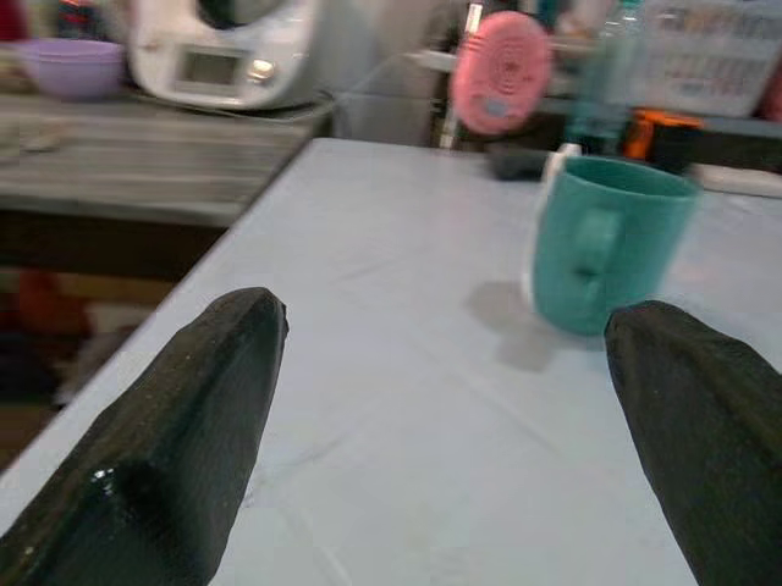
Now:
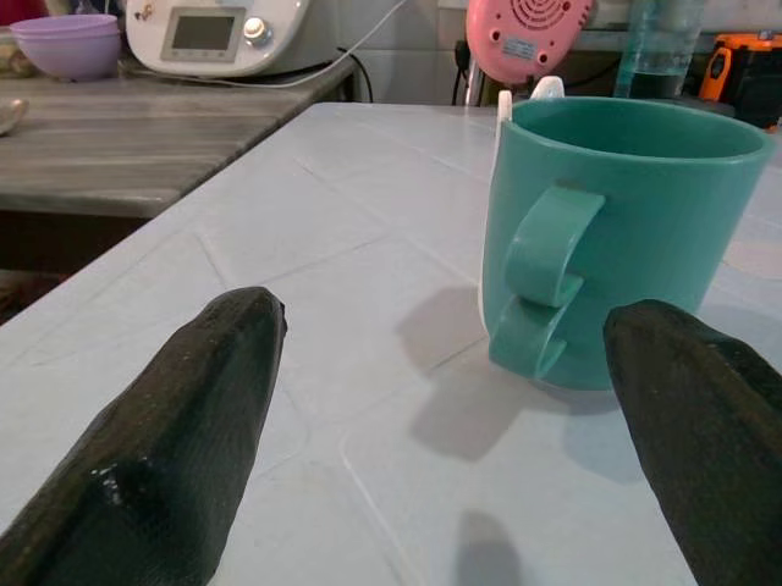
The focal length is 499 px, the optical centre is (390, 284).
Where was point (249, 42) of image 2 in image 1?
[255, 80]
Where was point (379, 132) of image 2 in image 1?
[382, 167]
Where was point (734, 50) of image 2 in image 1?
[654, 123]
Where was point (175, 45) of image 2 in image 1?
[180, 77]
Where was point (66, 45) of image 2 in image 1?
[73, 69]
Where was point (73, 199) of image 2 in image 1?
[148, 208]
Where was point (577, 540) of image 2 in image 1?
hidden
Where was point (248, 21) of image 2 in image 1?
[255, 63]
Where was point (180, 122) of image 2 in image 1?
[205, 148]
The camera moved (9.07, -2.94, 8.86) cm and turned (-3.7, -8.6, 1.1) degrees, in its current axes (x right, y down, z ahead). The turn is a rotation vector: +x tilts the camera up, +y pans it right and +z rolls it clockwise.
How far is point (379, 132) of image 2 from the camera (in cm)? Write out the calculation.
In image 1: (382, 167)
Lens distortion: small
With the camera's turn undone = (382, 167) rotated by (3.7, 8.6, -1.1) degrees = (455, 131)
Disparity in x = 455 - 379 = 76 px
Pixels from centre = 455 - 390 = 65 px
Depth = (focal length * move right - pixels from centre * move ahead) / disparity = (499 * 9.07 - 65 * 8.86) / 76 = (4525.93 - 575.9) / 76 = 3950.03 / 76 = 52.0 cm
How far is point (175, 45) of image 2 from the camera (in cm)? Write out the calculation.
In image 1: (180, 77)
Lens distortion: small
With the camera's turn undone = (180, 77) rotated by (3.7, 8.6, -1.1) degrees = (255, 53)
Disparity in x = 255 - 175 = 80 px
Pixels from centre = 255 - 390 = -135 px
Depth = (focal length * move right - pixels from centre * move ahead) / disparity = (499 * 9.07 - (-135) * 8.86) / 80 = (4525.93 - (-1196.1)) / 80 = 5722.03 / 80 = 71.5 cm
